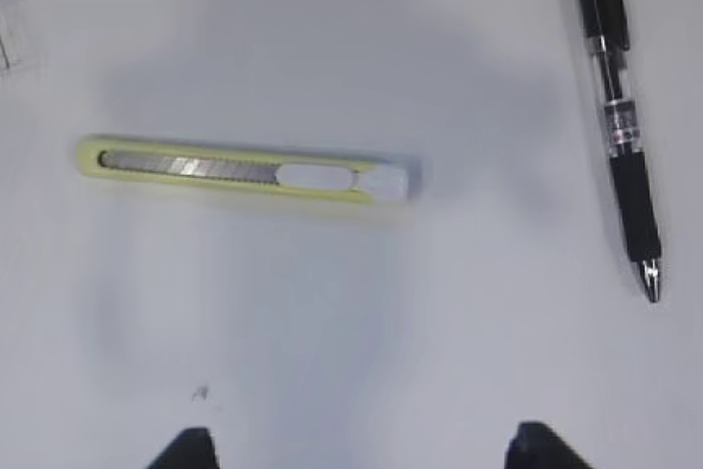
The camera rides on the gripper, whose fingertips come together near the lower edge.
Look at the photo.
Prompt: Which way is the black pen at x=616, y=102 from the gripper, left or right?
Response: right

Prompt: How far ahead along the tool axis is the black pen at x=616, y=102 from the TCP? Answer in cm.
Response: 17.7

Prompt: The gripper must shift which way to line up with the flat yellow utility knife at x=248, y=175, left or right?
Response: left

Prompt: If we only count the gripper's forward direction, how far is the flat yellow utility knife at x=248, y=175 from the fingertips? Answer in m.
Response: 0.187

